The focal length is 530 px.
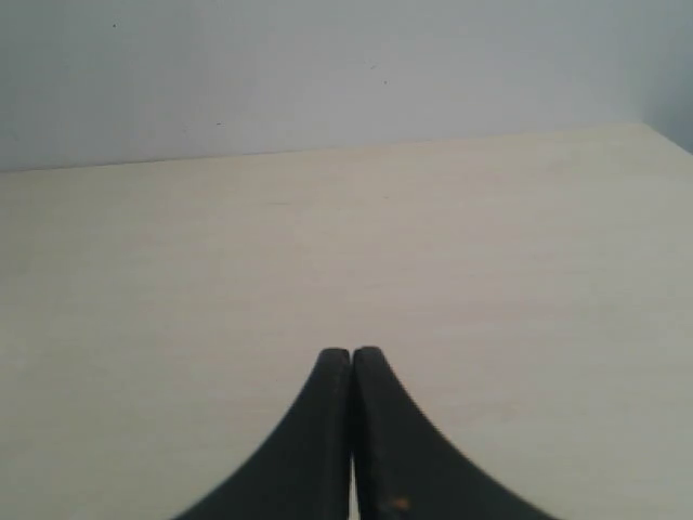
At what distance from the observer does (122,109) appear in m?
0.646

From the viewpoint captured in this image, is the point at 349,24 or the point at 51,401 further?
the point at 349,24

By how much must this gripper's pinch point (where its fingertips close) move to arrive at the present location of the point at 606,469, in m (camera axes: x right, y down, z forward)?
(0.141, 0.091, 0.174)

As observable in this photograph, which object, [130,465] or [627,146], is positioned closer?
[130,465]

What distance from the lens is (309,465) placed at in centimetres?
7.3

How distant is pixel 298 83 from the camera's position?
2.097 feet

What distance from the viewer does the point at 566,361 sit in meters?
0.360

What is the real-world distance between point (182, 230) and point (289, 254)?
0.118 m

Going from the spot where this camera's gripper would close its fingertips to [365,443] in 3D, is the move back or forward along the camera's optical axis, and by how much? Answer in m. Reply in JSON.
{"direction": "back", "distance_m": 0.032}

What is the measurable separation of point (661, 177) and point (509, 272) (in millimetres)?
256

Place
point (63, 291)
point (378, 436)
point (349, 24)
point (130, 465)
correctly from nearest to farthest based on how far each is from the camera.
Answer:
point (378, 436), point (130, 465), point (63, 291), point (349, 24)

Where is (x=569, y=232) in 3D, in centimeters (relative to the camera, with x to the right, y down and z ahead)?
(20.5, -0.7, 49.0)

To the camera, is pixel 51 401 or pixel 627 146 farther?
pixel 627 146

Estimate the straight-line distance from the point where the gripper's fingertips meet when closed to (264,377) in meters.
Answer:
0.253

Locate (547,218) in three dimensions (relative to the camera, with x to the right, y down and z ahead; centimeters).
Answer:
(19.4, -2.1, 51.3)

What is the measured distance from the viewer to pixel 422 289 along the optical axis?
42.9 cm

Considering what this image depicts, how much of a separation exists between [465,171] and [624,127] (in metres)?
0.247

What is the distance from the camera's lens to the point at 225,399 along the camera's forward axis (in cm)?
34.7

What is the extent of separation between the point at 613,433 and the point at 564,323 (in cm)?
9.3

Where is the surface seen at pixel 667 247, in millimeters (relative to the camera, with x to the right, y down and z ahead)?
(279, 6, 466)

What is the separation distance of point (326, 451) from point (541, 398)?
11.61 inches

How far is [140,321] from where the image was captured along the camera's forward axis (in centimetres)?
41.2

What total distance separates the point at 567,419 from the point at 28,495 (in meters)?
0.310

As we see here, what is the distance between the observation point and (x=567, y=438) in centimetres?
31.1

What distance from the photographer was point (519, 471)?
0.966 ft

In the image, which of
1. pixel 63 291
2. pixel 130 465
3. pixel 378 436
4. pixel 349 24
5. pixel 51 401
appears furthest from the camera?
pixel 349 24

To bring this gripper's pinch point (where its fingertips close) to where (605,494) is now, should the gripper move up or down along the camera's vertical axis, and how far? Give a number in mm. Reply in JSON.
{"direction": "down", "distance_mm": 99}
